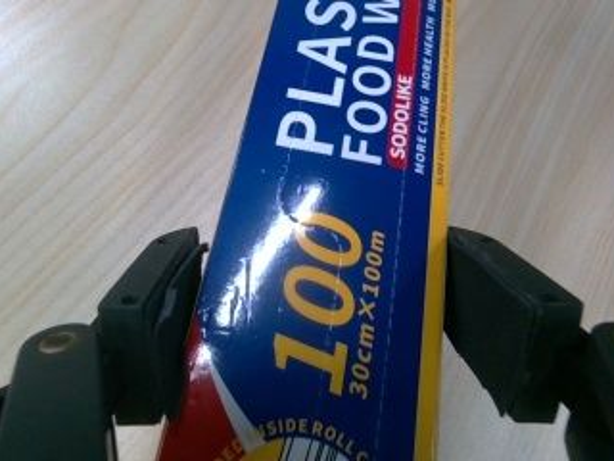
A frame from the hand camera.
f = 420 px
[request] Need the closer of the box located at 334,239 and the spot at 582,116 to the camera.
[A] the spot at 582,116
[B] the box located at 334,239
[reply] [B] the box located at 334,239
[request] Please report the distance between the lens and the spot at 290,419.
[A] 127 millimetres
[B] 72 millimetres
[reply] [B] 72 millimetres
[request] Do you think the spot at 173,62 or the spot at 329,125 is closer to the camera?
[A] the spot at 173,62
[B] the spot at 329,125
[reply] [B] the spot at 329,125
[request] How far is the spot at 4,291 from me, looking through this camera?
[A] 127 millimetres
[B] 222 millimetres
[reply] [A] 127 millimetres
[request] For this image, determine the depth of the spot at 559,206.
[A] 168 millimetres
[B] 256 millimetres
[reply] [A] 168 millimetres
